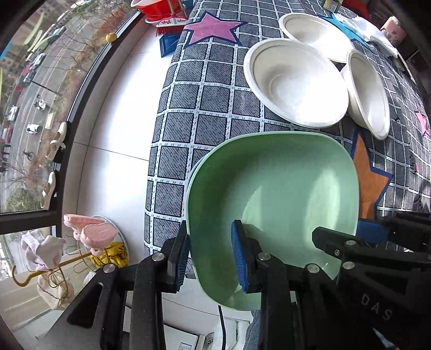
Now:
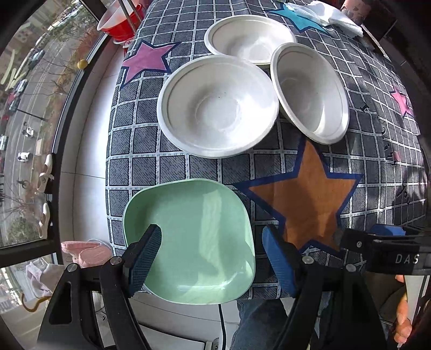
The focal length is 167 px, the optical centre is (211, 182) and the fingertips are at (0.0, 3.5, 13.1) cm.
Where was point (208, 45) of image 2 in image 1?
[285, 31]
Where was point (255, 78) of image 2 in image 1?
[327, 70]
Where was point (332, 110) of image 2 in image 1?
[377, 114]
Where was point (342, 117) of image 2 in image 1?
[385, 121]
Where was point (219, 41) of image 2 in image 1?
[290, 31]
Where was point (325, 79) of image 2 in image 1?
[374, 86]
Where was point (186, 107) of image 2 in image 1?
[263, 77]
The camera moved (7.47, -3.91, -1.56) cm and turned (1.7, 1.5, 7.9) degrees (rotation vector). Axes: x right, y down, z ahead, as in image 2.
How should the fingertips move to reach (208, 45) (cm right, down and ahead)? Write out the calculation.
In image 1: (285, 31)
Lens distortion: too large to triangulate
Depth ≈ 16.6 cm
Right of the camera ≈ -0.4 cm
Down from the camera ≈ -18.3 cm
From the fingertips = (right, down, depth) - fingertips = (-0.4, -18.3, 16.6) - (0.0, 3.5, 13.1) = (-0.4, -21.8, 3.5) cm
Would closing now pinch that exact spot? no
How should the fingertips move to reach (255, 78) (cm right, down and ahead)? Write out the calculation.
In image 1: (327, 70)
Lens distortion: too large to triangulate
Depth ≈ 16.1 cm
Right of the camera ≈ 5.1 cm
Down from the camera ≈ -12.2 cm
From the fingertips = (right, down, depth) - fingertips = (5.1, -12.2, 16.1) - (0.0, 3.5, 13.1) = (5.1, -15.7, 3.0) cm
Would closing now pinch that exact spot? no
